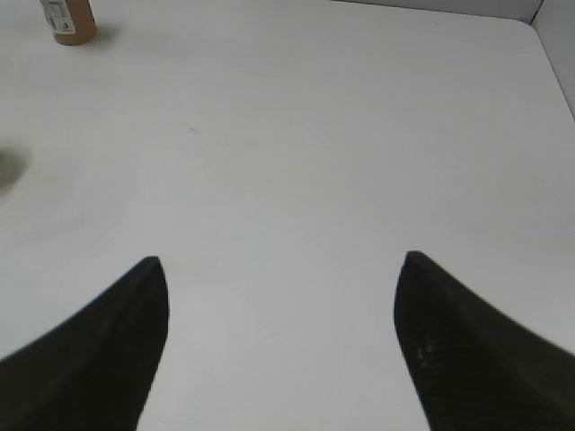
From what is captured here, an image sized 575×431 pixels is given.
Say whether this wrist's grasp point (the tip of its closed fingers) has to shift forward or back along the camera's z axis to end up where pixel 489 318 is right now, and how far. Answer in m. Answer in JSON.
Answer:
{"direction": "back", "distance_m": 0.034}

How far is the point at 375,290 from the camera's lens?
1.127ft

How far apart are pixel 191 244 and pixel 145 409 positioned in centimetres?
12.5

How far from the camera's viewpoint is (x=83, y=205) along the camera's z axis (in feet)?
1.255

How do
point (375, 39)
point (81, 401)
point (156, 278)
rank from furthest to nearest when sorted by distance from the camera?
point (375, 39), point (156, 278), point (81, 401)

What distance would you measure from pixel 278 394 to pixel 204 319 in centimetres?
7.5

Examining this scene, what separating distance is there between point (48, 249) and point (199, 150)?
0.504 feet

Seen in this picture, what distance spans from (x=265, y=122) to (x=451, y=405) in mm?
385

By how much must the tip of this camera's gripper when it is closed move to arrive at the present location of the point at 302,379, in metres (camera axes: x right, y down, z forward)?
(0.010, 0.097, 0.181)

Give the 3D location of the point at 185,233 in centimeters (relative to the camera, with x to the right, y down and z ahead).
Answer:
(-8.7, 2.8, 36.9)

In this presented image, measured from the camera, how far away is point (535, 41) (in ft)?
1.821

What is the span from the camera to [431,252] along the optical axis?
36.6 cm

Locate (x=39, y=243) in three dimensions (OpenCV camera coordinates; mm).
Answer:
(-201, 36, 357)

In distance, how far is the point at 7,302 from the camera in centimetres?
32.7

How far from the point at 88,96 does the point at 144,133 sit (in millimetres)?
85

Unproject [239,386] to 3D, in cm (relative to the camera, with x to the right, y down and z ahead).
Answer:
(-3.4, 12.6, 29.7)

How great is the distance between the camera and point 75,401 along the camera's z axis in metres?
0.068

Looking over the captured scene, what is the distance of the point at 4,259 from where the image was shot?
34.8 cm

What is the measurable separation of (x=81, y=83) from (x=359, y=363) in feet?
1.314

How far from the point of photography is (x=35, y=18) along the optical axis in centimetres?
54.7

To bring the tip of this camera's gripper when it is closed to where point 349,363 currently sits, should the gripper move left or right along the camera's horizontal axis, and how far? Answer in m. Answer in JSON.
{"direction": "right", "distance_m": 0.043}

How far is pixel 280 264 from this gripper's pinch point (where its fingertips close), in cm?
23.5

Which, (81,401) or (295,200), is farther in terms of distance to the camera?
(295,200)

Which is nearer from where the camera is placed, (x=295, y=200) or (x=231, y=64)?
(x=295, y=200)

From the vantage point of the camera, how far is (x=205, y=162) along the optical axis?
0.417 m

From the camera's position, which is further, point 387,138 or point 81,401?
point 387,138

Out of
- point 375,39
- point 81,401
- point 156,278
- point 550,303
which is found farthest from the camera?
point 375,39
